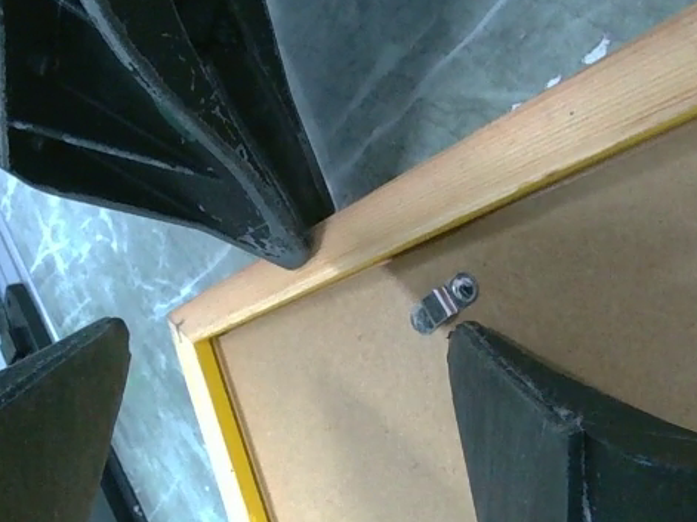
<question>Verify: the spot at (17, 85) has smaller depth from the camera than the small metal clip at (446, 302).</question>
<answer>Yes</answer>
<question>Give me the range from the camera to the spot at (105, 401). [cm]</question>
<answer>13.1 cm</answer>
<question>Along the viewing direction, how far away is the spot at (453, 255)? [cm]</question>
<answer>15.5 cm</answer>
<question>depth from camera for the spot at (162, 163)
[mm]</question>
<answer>153 mm</answer>
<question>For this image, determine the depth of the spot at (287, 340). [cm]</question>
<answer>20.8 cm</answer>
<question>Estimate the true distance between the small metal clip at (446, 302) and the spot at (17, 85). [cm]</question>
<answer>10.8 cm</answer>
